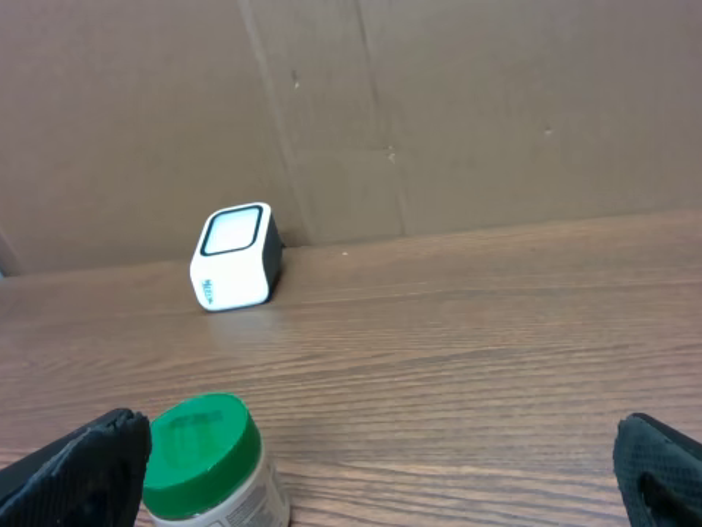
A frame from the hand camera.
What's the camera's distance to the point at (240, 232), in m? Reply in plain English.
From the viewpoint of this photo, the point at (240, 232) is 0.599 m away.
What's the distance to the point at (29, 239) from the camera position, in m? Reply in plain English.
The scene depth at the point at (29, 239) is 0.912 m.
How far away does the point at (452, 494) sit from the point where this was shot, in m? Reply in plain English.
The scene depth at the point at (452, 494) is 0.286 m.
Please identify which of the point at (391, 208) and the point at (97, 221) is nearest the camera. Reply in plain English.
Between the point at (391, 208) and the point at (97, 221), the one closer to the camera is the point at (391, 208).
